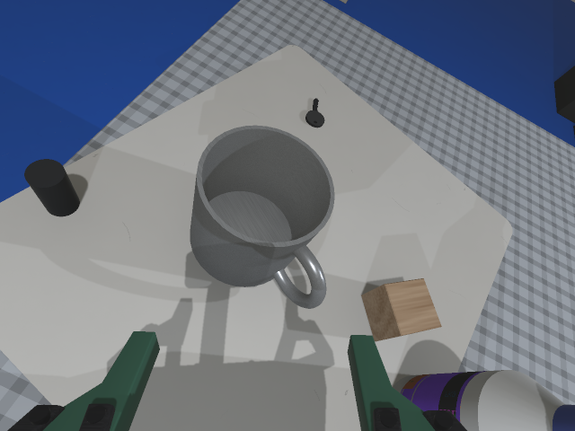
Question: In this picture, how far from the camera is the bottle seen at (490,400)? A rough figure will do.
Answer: From where the picture was taken, the bottle seen at (490,400) is about 18 cm away.

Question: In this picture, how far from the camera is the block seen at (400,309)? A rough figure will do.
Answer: The block seen at (400,309) sits 26 cm from the camera.

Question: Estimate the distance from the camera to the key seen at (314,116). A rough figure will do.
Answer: The camera sees the key seen at (314,116) at a depth of 37 cm.

